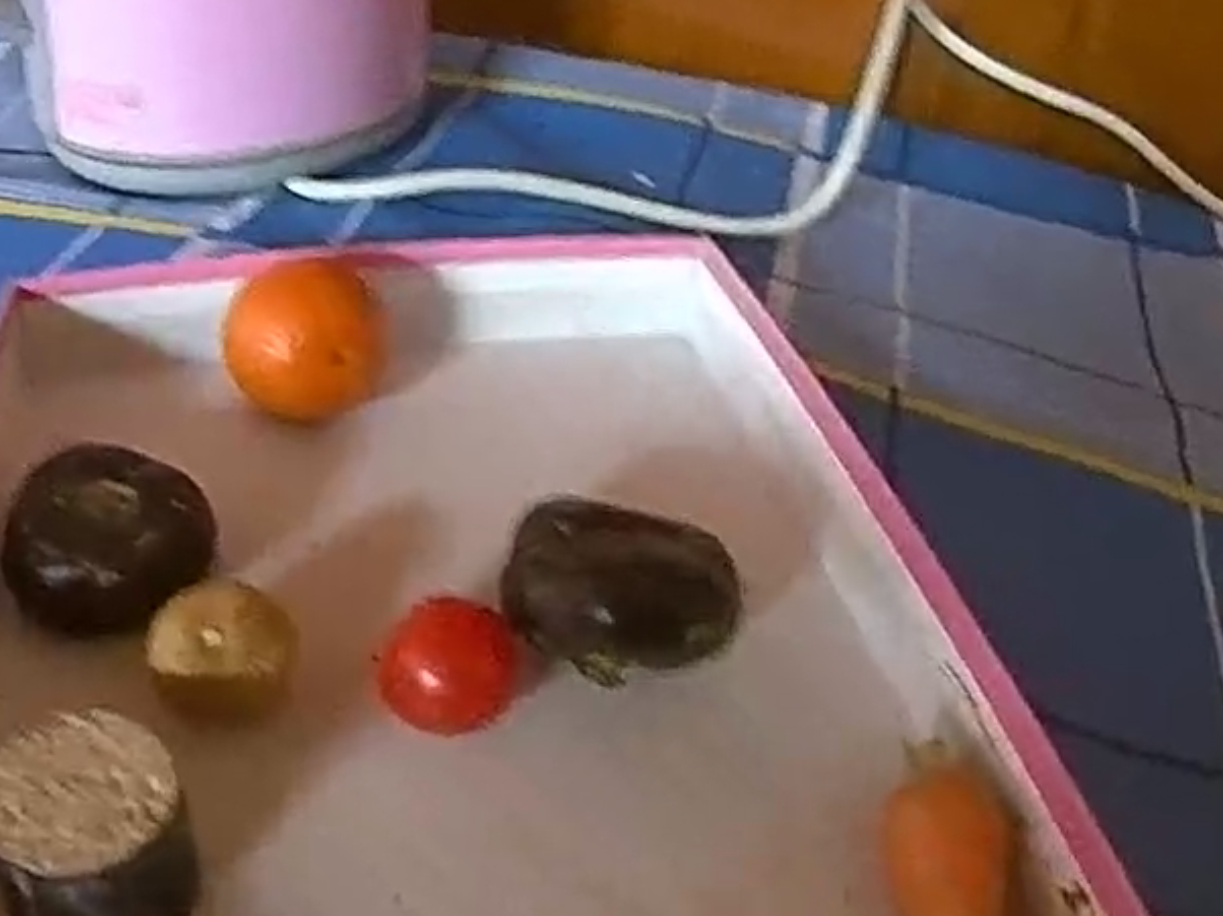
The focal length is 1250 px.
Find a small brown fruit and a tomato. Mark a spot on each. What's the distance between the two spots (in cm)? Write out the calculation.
Small brown fruit: pixel (224, 646), depth: about 21.8 cm
Tomato: pixel (449, 665), depth: about 22.1 cm
Offset across the image: about 4.0 cm
Depth offset = 22.1 - 21.8 = 0.3 cm
Straight-line distance = sqrt(offset across the image^2 + depth offset^2) = sqrt(4.0^2 + 0.3^2) = 4.0 cm
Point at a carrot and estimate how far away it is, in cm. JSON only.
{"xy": [949, 900], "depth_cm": 19.8}
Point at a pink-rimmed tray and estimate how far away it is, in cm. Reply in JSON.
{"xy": [978, 681], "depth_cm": 22.1}
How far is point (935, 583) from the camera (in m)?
0.238
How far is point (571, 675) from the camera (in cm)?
24.7
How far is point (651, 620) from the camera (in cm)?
22.6
